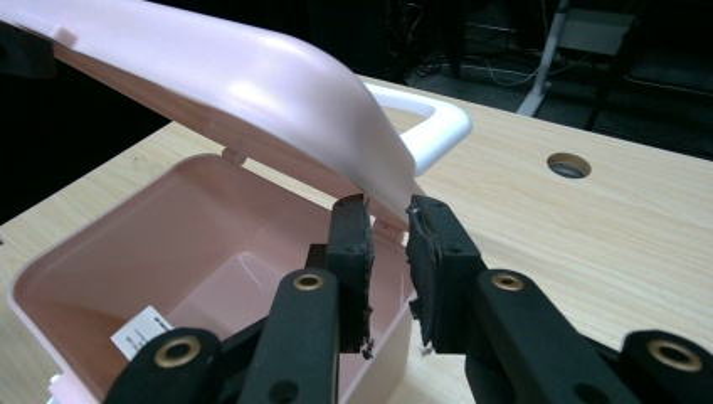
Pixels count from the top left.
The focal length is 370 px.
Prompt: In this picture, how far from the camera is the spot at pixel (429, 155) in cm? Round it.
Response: 16

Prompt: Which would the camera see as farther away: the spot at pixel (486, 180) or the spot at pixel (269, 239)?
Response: spot at pixel (486, 180)

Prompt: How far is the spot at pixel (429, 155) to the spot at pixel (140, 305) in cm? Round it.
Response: 28

